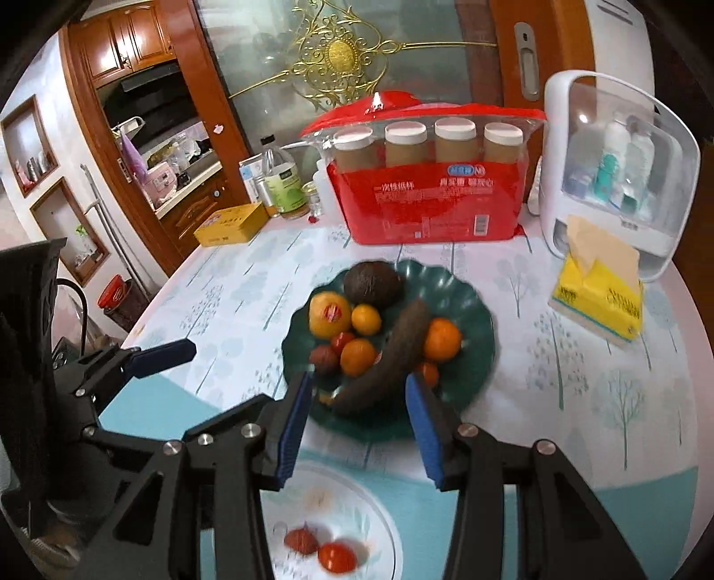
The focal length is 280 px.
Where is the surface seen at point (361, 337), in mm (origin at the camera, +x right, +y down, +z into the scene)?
(4, 36, 322)

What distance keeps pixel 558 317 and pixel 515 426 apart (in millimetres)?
156

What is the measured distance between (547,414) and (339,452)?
21.8cm

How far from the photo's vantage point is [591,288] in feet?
0.760

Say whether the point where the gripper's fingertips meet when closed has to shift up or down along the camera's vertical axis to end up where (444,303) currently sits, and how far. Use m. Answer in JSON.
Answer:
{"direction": "up", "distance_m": 0.041}

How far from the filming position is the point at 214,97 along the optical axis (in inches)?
17.79

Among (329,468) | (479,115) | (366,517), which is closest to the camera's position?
(366,517)

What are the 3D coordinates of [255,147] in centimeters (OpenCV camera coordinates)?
(-26.2, -40.7, 57.5)

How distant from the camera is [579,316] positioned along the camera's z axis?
259 mm

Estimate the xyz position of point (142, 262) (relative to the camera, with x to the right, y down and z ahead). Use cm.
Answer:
(-126.7, -26.0, 121.3)

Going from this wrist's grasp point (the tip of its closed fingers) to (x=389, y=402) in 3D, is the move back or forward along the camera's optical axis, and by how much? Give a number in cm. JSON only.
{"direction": "forward", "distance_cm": 13.4}

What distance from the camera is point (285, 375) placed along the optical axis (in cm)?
28.6

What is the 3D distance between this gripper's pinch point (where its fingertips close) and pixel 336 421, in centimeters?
14.5

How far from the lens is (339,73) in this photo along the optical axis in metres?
0.390

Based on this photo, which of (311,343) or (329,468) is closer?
(329,468)

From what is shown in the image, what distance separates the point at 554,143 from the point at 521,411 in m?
0.336

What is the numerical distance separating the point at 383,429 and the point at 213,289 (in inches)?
16.34

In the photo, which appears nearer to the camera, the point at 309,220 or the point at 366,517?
the point at 366,517

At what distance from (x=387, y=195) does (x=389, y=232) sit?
72mm

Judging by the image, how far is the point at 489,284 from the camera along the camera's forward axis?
34.1 cm

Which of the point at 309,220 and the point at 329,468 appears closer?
the point at 329,468

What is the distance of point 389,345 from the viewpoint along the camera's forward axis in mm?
255

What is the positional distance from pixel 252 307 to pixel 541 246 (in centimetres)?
48.2

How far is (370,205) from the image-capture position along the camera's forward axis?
373mm

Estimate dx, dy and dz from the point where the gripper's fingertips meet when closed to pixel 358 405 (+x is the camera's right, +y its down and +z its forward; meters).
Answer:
(-0.001, 0.056, 0.117)

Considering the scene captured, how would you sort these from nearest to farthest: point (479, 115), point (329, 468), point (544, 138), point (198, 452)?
point (198, 452) < point (329, 468) < point (479, 115) < point (544, 138)

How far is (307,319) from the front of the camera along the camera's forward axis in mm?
342
